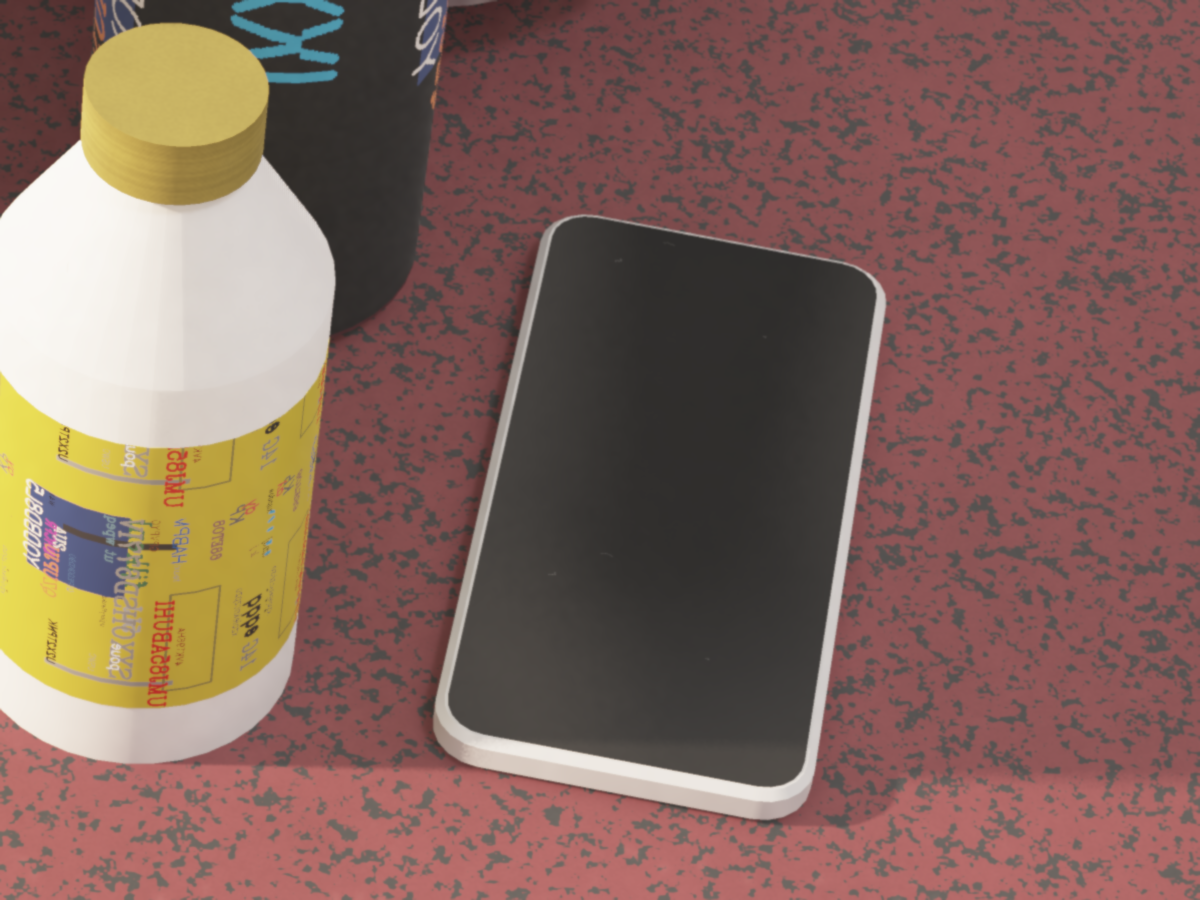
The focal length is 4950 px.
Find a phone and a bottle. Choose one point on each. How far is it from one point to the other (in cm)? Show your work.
Phone: at (666, 520), depth ≈ 92.8 cm
Bottle: at (157, 410), depth ≈ 81.8 cm
Offset in the image plane ≈ 8.8 cm
Depth offset = 92.8 − 81.8 = 11.0 cm
Total distance = √(offset in the image plane² + depth offset²) = √(8.8² + 11.0²) = 14.1 cm
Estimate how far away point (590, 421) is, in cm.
94.4
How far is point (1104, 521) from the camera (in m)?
0.95
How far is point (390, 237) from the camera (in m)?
0.95
